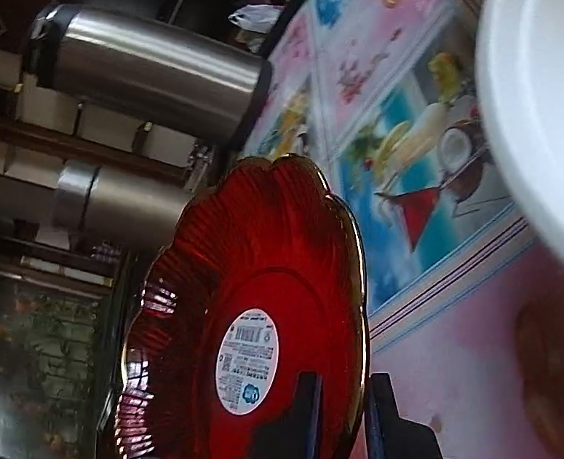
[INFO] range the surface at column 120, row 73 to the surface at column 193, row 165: 245.0cm
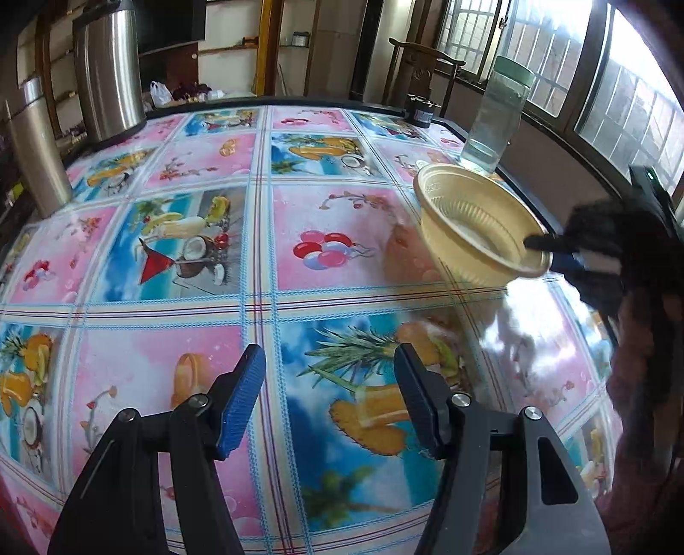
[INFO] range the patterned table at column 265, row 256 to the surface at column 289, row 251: 1.8cm
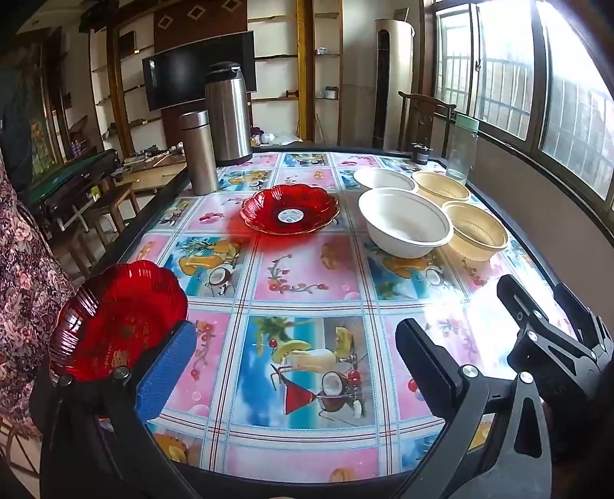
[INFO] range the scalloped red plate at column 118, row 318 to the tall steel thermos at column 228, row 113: 55.7cm
